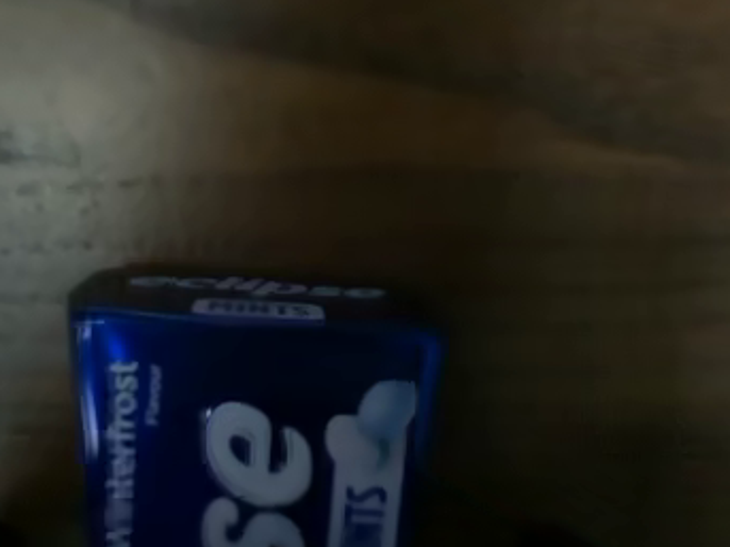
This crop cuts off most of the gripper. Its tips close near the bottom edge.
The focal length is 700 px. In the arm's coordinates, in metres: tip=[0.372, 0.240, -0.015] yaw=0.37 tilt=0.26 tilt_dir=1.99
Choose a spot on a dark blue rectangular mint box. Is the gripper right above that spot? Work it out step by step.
Dark blue rectangular mint box: at (256, 482)
Spot straight below the gripper: (272, 523)
Gap right in the image ≈ -0.002 m
Gap up in the image ≈ 0.021 m
Image right, in the arm's axes = (cos(yaw), sin(yaw)) = (cos(0.37), sin(0.37)) = (0.932, 0.362)
Image up, in the arm's axes = (-sin(yaw), cos(yaw)) = (-0.362, 0.932)
Move = gap right · image right + gap up · image up = -0.002 · (0.932, 0.362) + 0.021 · (-0.362, 0.932) = (-0.009, 0.019) m
New position = tip + move = (0.372, 0.240) + (-0.009, 0.019) = (0.363, 0.259) m
Distance to move = √((-0.009)² + 0.019²) = 0.021 m
Lined up (within 0.02 m)? 0.021 ≥ 0.02, so no
